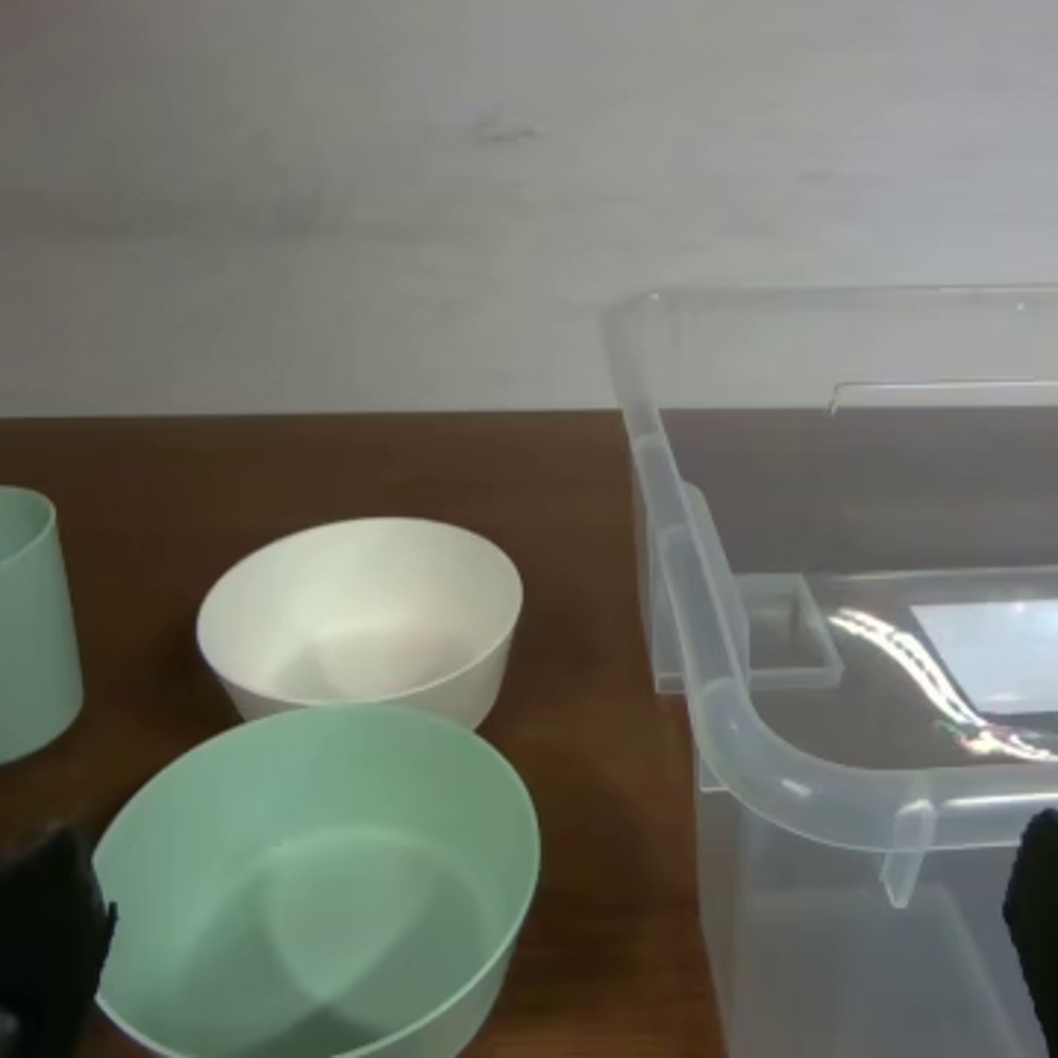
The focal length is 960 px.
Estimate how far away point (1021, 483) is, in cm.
42.3
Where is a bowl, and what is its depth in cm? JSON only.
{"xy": [365, 612], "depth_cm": 40.4}
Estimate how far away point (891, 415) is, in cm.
40.5
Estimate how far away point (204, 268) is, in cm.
59.2
